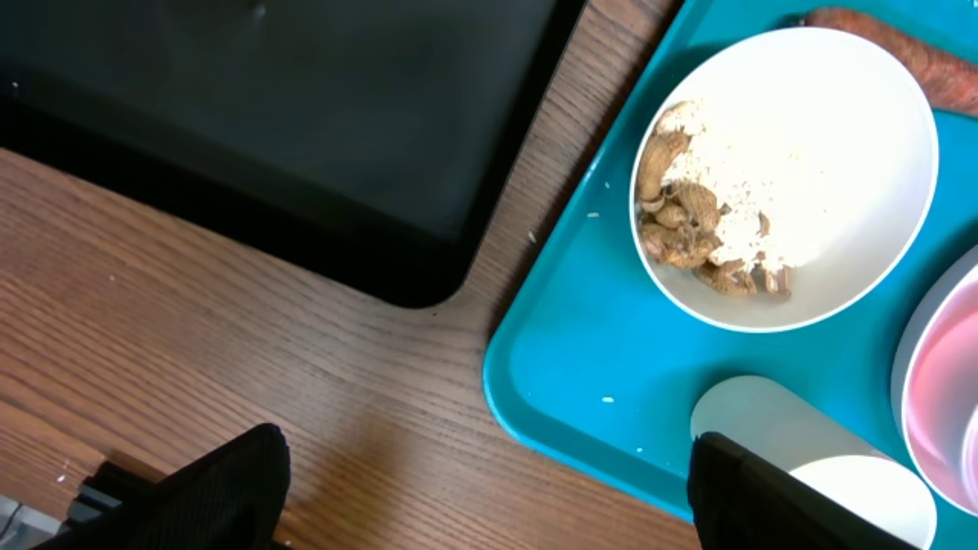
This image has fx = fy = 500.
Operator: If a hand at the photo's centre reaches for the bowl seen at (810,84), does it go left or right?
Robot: right
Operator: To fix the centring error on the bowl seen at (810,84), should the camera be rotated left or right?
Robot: right
